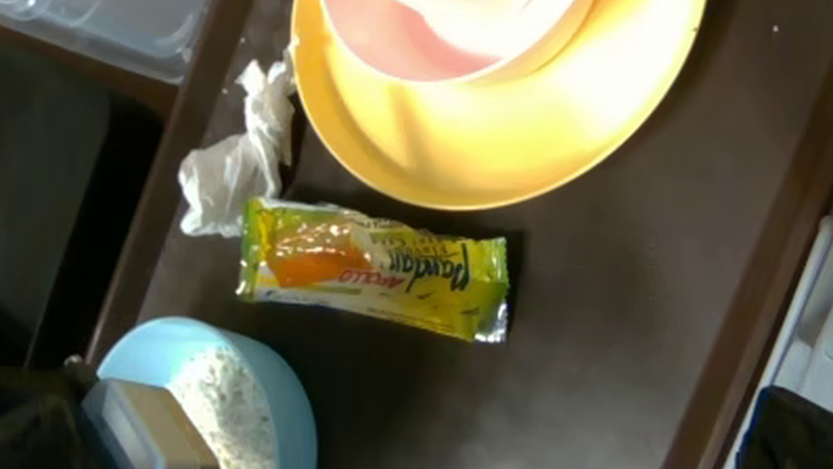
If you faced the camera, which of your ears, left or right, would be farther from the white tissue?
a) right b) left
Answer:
b
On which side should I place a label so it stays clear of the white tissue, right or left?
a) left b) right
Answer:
b
